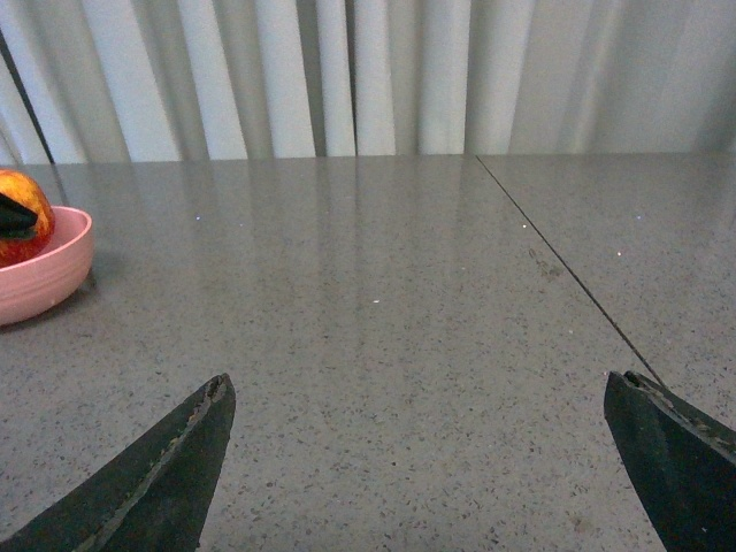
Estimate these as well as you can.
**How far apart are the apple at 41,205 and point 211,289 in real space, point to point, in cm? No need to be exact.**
14

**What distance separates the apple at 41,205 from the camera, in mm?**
357

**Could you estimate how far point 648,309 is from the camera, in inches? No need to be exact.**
14

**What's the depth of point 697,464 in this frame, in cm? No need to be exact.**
7

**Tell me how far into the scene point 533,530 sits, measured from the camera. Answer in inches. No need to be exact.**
8

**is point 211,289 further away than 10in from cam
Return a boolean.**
True

